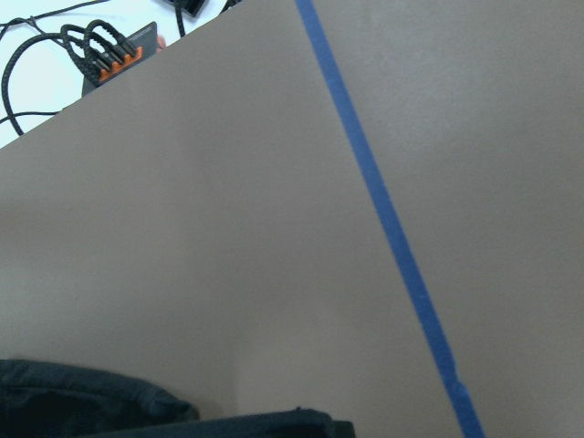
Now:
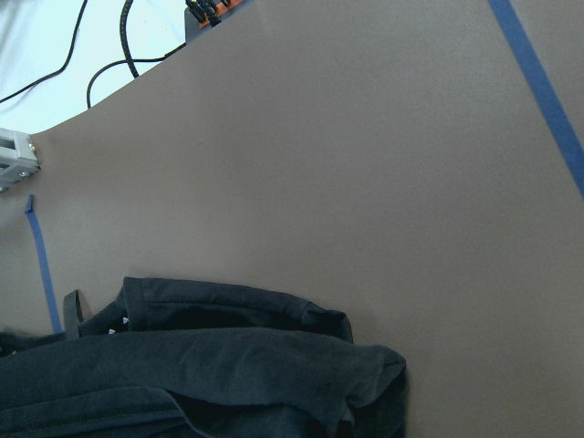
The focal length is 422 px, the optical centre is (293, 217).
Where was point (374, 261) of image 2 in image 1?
[226, 334]
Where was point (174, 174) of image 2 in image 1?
[47, 239]
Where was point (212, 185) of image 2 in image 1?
[81, 251]
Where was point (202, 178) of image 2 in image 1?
[72, 244]
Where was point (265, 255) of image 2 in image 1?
[127, 325]
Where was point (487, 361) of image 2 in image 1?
out of view
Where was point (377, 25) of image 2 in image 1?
[235, 102]
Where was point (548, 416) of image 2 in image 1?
out of view
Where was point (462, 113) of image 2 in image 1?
[306, 192]
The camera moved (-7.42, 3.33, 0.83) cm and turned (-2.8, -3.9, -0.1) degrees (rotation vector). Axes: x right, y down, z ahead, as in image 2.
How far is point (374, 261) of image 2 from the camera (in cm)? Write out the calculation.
In image 1: (226, 334)
Lens distortion: small
Without the rotation = (226, 334) rotated by (2.8, 3.9, 0.1) degrees = (256, 311)
Parallax in x = 256 - 374 = -118 px
Pixels from centre = 256 - 293 = -37 px
Depth = (focal length * move right - pixels from centre * move ahead) / parallax = (422 * (-7.42) - (-37) * 0.83) / (-118) = (-3131.24 - (-30.71)) / (-118) = -3100.53 / (-118) = 26.3 cm
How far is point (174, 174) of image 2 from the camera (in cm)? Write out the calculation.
In image 1: (47, 239)
Lens distortion: small
Without the rotation = (47, 239) rotated by (2.8, 3.9, 0.1) degrees = (84, 218)
Parallax in x = 84 - 174 = -90 px
Pixels from centre = 84 - 293 = -209 px
Depth = (focal length * move right - pixels from centre * move ahead) / parallax = (422 * (-7.42) - (-209) * 0.83) / (-90) = (-3131.24 - (-173.47)) / (-90) = -2957.77 / (-90) = 32.9 cm
